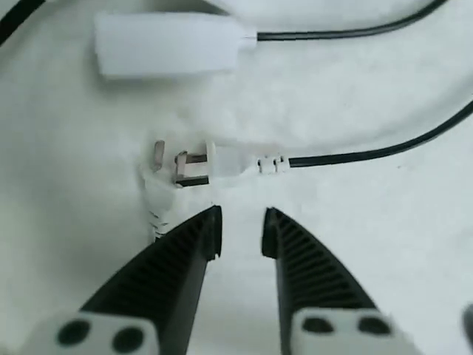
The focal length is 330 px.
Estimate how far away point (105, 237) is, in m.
0.197
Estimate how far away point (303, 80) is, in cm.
14.9
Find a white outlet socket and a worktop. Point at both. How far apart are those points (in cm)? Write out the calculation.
White outlet socket: pixel (171, 44), depth ≈ 11.9 cm
Worktop: pixel (414, 222), depth ≈ 18.5 cm
Gap in the image plane ≈ 14.2 cm
Depth gap = 18.5 − 11.9 = 6.6 cm
Distance = √(gap in the image plane² + depth gap²) = √(14.2² + 6.6²) = 15.7 cm
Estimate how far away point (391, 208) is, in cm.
18.1
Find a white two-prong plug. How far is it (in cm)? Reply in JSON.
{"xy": [215, 165], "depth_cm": 17.1}
